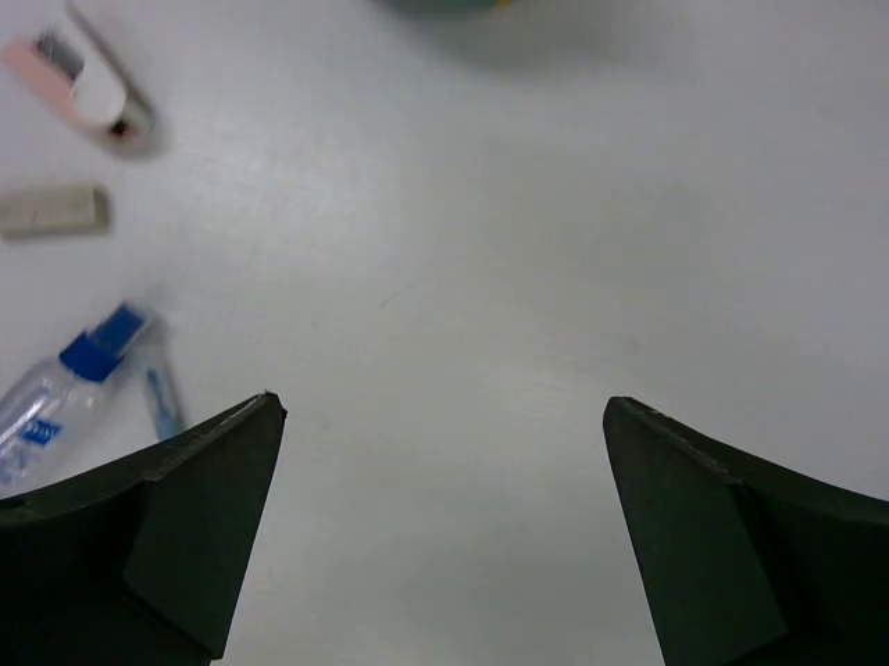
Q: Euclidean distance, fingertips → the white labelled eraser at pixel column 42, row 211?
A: about 241 mm
